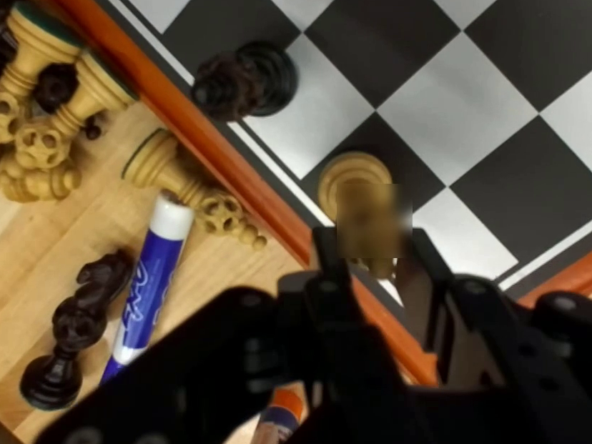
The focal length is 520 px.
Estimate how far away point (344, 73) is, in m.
0.194
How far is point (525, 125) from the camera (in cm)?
18.5
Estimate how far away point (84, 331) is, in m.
0.257
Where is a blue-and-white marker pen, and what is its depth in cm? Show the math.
Pixel: (153, 274)
Endpoints: (130, 287), (165, 298)
Size in the image = √((165 - 130)² + (298 - 287)²) = 37 px
Actual size ≈ 1.7 cm
Distance = focal length · actual size / size in the image = 520 · 1.7 / 37 = 23.9 cm
